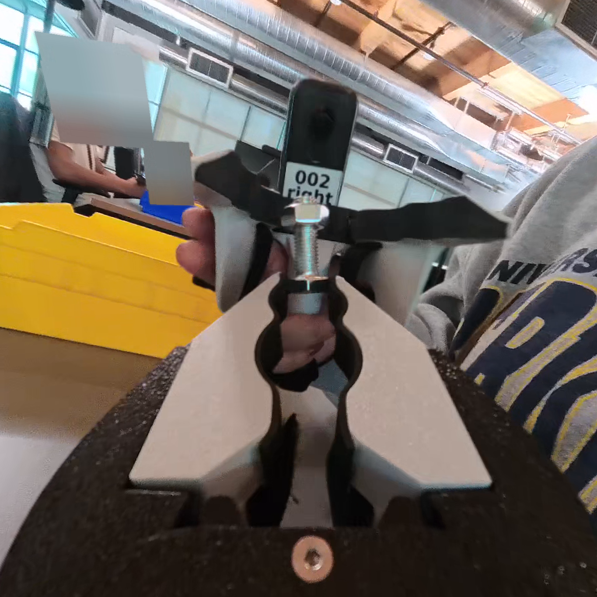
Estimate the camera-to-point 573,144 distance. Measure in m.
4.59
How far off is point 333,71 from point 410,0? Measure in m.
1.17
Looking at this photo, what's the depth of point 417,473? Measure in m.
0.06
